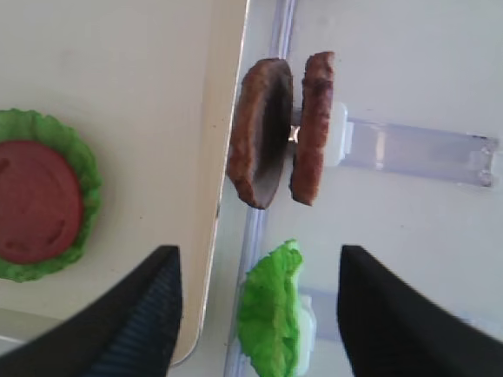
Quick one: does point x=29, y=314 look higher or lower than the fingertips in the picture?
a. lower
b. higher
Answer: a
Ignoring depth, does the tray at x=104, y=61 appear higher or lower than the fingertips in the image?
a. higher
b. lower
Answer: a
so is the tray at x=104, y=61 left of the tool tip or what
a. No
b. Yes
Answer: b
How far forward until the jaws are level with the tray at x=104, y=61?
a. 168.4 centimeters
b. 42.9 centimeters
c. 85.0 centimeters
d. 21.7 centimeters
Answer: d
